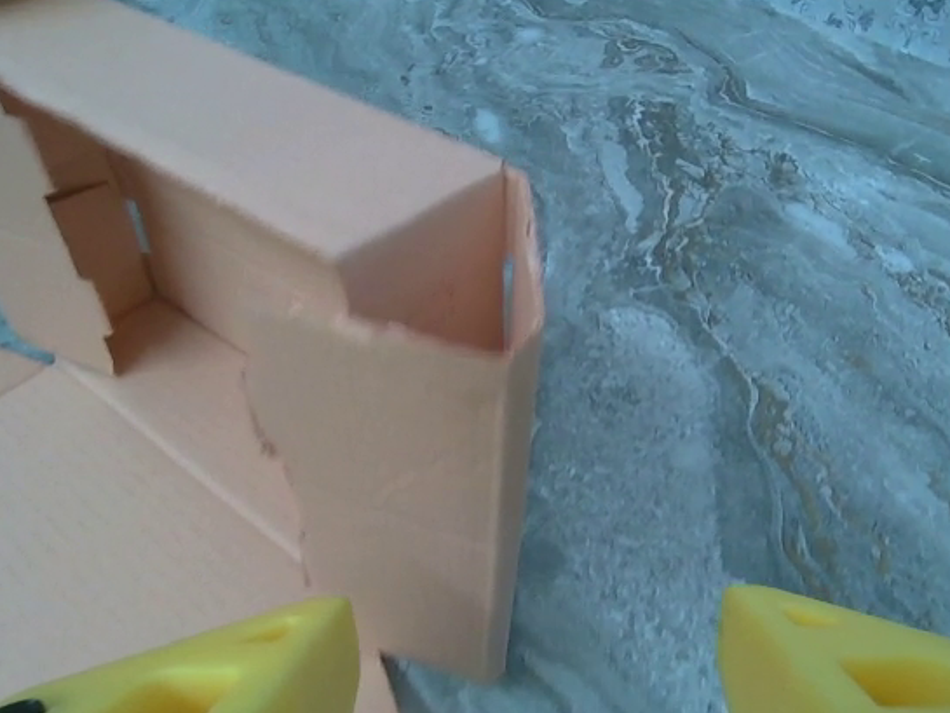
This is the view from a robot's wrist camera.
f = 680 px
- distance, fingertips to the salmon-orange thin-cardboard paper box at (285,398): 1.9 in
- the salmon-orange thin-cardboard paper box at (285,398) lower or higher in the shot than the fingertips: higher
